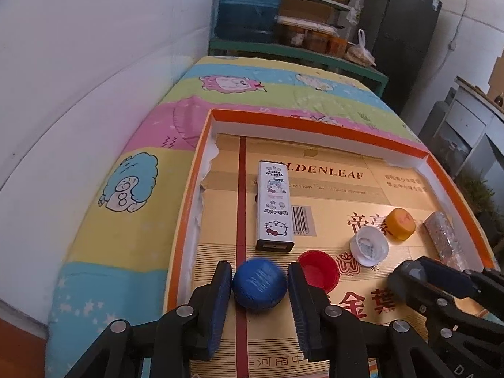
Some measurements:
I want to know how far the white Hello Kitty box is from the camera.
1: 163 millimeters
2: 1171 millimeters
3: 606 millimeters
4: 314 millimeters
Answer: 1
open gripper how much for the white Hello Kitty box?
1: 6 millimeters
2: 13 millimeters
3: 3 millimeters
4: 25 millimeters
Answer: 4
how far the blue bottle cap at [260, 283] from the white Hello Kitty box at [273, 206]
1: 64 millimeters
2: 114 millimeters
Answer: 1
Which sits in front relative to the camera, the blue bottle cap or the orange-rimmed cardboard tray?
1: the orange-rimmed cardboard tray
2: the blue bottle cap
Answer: 2
